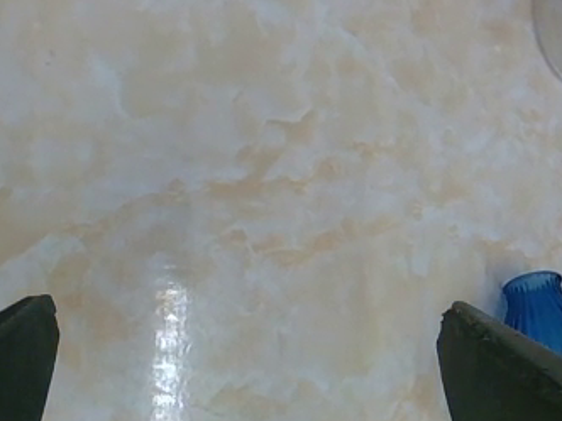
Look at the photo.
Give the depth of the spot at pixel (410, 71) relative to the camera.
About 0.361m
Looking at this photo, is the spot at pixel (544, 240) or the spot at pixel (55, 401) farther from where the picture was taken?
The spot at pixel (544, 240)
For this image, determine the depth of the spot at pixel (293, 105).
About 0.319m
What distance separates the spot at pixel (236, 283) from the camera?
About 0.294m
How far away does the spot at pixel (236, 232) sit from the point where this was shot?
About 0.296m
